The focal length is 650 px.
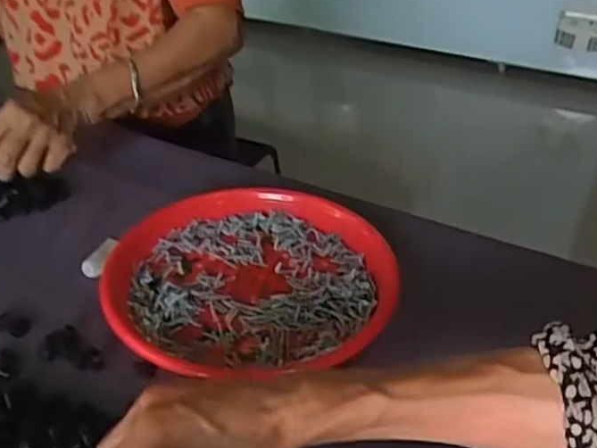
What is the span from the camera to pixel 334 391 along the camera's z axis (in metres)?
0.335

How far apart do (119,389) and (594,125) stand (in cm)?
212.8

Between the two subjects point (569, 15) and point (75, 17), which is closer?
point (75, 17)

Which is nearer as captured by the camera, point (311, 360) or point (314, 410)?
point (314, 410)

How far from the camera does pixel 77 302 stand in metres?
0.538

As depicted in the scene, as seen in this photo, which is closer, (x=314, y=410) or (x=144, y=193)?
(x=314, y=410)

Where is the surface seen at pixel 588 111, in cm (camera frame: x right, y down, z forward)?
(93.0, -36.2, 210.4)

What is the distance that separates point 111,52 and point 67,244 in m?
0.288

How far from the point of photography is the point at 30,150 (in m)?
0.631

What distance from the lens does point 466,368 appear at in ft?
1.160

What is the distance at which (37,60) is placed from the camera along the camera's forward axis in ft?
2.755

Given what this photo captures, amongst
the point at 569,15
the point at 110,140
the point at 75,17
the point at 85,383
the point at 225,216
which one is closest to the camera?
the point at 85,383

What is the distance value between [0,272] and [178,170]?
22.8 cm

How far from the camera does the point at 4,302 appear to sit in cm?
53.3

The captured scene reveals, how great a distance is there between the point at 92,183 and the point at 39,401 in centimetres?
30.9

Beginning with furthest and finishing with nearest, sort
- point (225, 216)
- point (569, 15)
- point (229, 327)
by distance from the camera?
point (569, 15), point (225, 216), point (229, 327)

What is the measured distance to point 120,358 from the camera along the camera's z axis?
47.6cm

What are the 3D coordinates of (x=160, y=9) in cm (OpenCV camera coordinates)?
(-16.5, -25.5, 77.9)

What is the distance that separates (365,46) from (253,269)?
6.442ft

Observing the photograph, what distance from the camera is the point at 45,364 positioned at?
1.568 ft

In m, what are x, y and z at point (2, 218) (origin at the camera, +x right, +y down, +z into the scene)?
(-0.286, -0.006, 0.624)

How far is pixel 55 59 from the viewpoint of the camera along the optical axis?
0.830 m

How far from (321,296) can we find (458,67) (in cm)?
196.4
